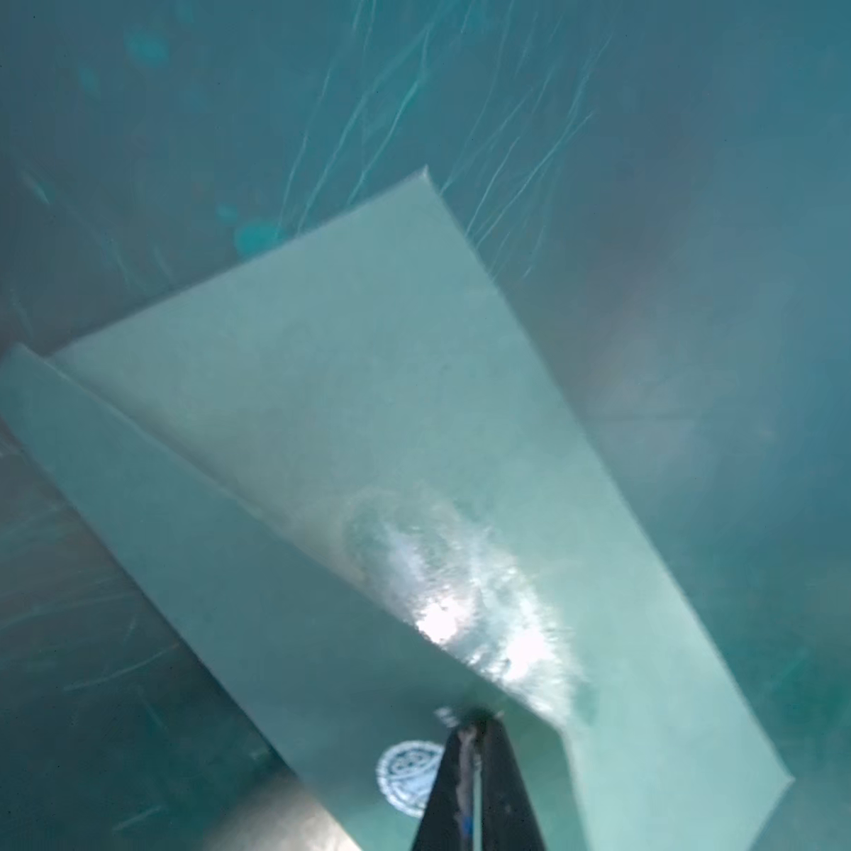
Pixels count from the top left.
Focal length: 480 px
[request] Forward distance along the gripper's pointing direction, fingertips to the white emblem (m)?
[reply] 0.01
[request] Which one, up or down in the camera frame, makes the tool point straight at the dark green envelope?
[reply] up
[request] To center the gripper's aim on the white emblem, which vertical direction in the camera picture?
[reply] down
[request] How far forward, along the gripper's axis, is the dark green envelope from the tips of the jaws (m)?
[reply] 0.05
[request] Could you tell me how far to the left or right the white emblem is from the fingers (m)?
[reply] 0.02 to the left
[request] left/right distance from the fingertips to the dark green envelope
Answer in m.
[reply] 0.03 to the left
